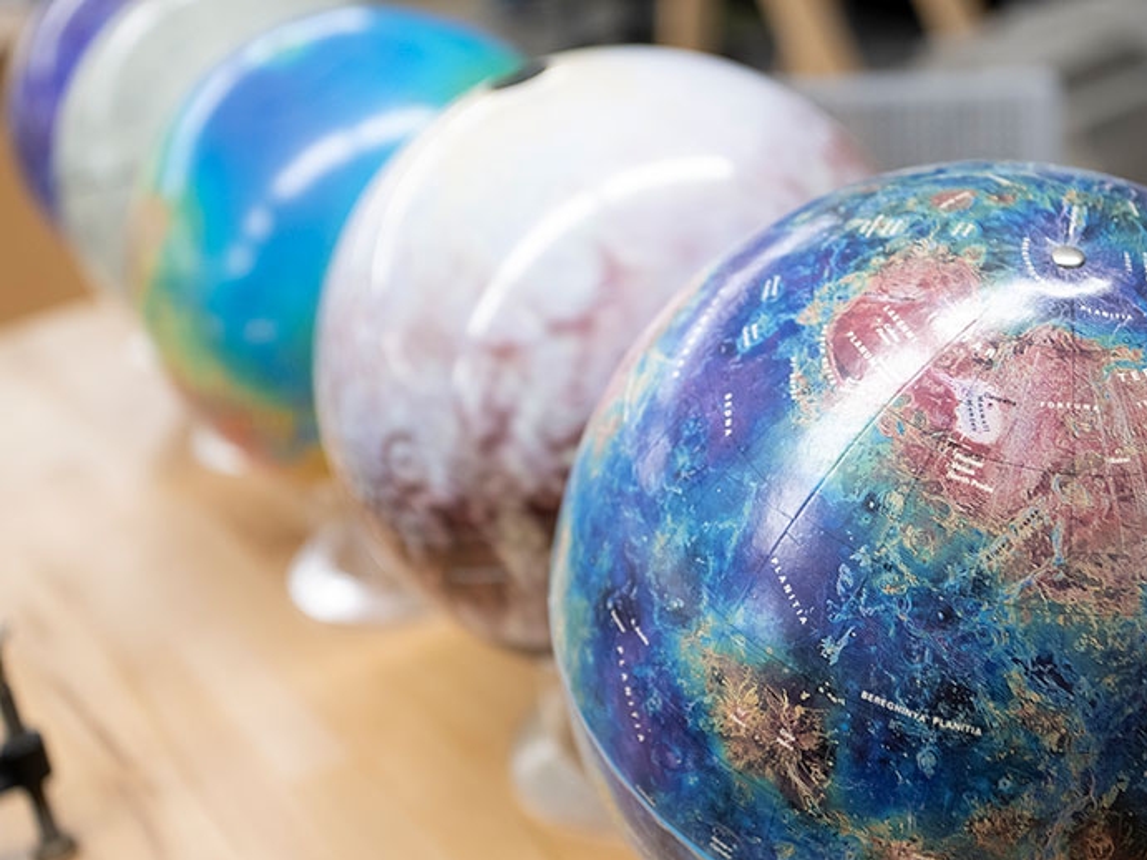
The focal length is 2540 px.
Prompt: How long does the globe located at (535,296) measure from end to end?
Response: 0.28 m

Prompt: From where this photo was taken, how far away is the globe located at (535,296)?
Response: 1.21 m

